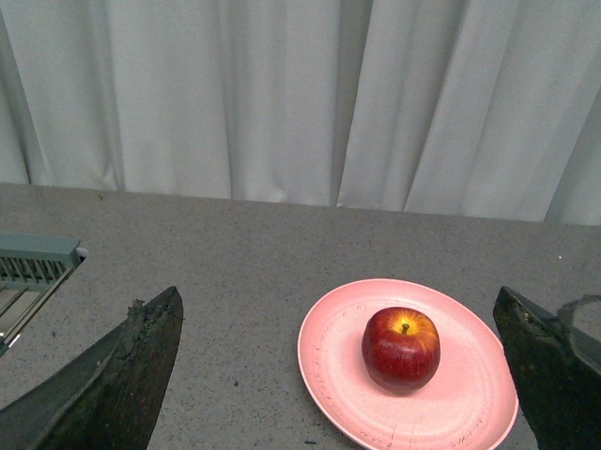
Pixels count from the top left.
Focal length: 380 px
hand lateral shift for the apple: 9 centimeters right
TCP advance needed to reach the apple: 17 centimeters
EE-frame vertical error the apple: 20 centimeters down
